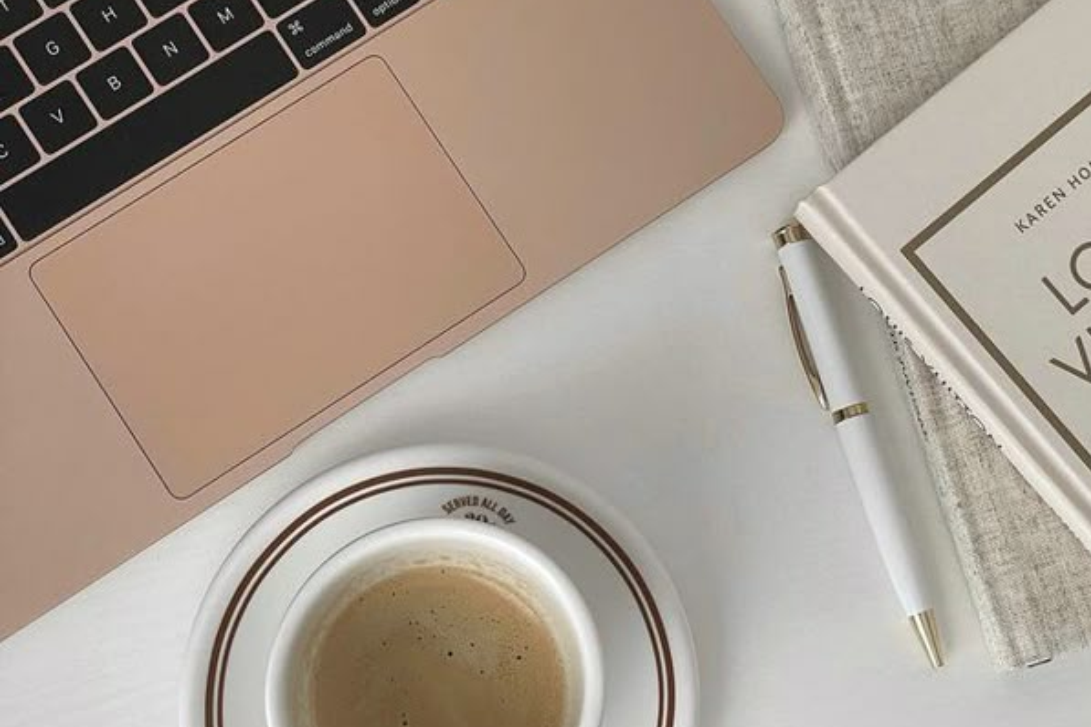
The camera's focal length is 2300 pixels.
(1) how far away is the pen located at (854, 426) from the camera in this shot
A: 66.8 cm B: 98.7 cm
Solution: A: 66.8 cm
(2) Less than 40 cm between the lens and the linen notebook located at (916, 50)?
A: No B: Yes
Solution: A: No
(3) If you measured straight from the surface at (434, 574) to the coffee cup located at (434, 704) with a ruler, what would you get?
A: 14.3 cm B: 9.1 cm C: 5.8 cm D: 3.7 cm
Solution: D: 3.7 cm
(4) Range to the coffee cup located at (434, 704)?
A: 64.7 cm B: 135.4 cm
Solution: A: 64.7 cm
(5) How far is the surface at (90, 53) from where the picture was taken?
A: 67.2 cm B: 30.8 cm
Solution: A: 67.2 cm
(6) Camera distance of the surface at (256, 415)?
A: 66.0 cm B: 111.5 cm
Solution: A: 66.0 cm
